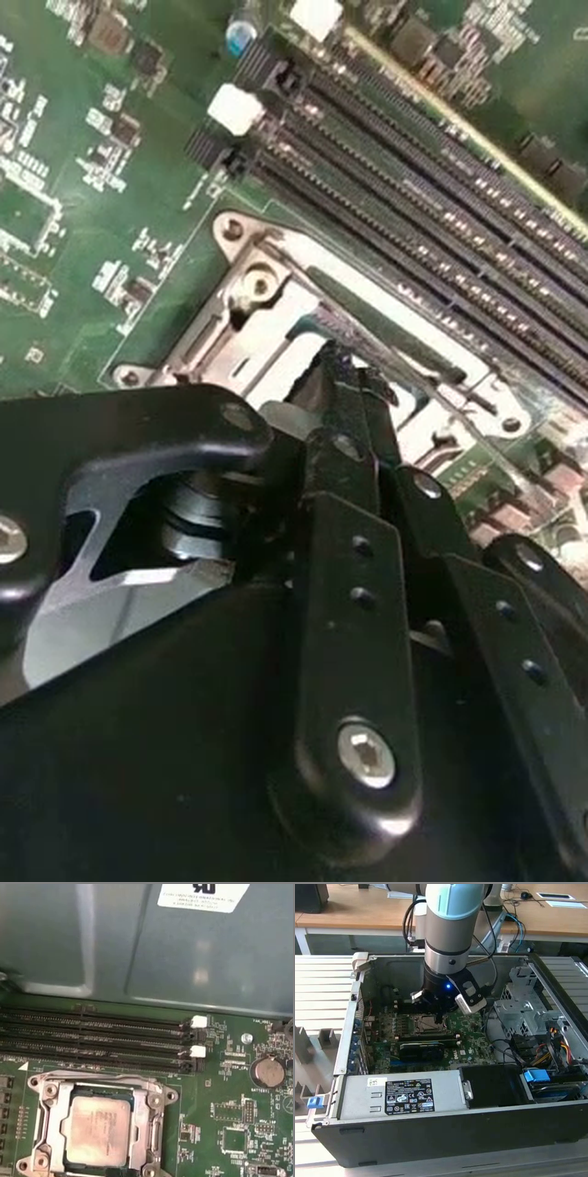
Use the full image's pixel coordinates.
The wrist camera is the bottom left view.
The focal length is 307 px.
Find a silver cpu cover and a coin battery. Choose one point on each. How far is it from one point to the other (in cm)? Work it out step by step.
Silver cpu cover: pixel (56, 1125), depth ≈ 19.8 cm
Coin battery: pixel (265, 1074), depth ≈ 20.7 cm
Offset in the image plane ≈ 14.5 cm
Depth offset = 20.7 - 19.8 = 0.9 cm
Total distance = √(offset in the image plane² + depth offset²) = √(14.5² + 0.9²) = 14.5 cm
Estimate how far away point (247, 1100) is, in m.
0.210
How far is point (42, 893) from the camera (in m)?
0.126
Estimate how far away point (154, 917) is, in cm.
12.8
